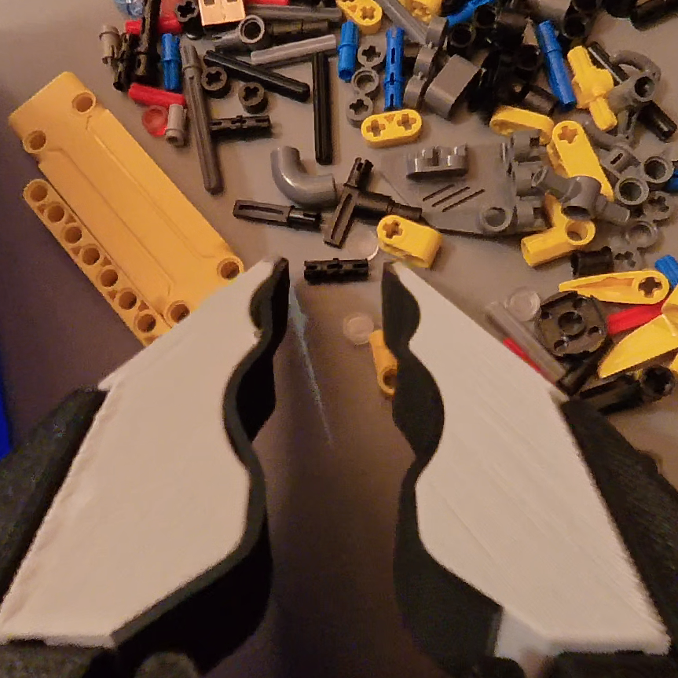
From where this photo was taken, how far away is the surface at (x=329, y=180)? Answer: It's about 6.2 inches away.
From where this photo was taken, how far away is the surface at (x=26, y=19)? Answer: It's about 7.4 inches away.
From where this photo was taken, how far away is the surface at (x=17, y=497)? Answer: It's about 3.1 inches away.
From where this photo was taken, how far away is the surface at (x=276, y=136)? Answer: It's about 6.7 inches away.
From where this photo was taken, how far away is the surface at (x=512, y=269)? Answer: It's about 6.1 inches away.
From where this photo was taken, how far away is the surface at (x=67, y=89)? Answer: It's about 6.8 inches away.
